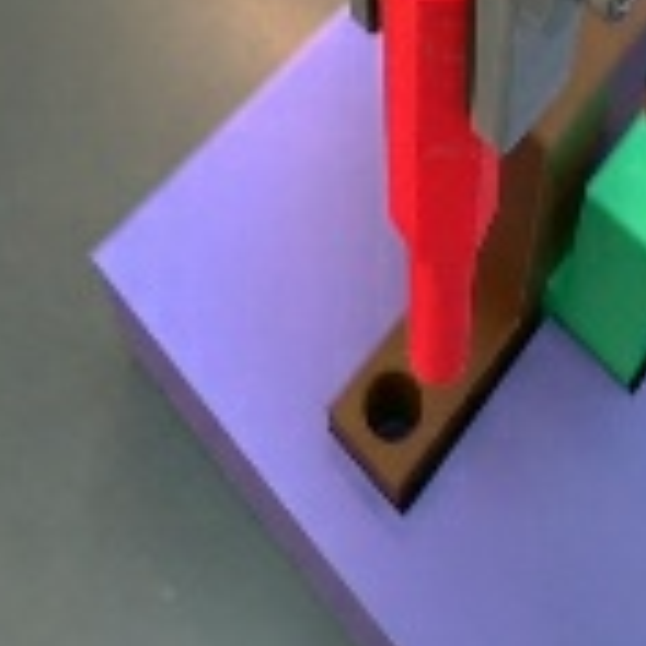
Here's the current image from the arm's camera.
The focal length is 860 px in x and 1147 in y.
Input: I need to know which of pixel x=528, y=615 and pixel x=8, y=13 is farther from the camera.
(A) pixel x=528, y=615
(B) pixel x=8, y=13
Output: B
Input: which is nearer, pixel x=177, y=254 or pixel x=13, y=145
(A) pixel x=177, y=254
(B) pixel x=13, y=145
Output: A
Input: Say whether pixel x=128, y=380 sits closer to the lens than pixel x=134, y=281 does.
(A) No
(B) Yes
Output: A
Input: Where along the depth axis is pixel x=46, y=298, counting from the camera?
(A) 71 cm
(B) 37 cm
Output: B
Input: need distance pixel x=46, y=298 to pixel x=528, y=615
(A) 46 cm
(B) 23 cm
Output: B
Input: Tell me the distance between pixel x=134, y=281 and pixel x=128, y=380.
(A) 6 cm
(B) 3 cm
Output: A
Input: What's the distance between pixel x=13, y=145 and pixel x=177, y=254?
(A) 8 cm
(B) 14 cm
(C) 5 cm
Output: B
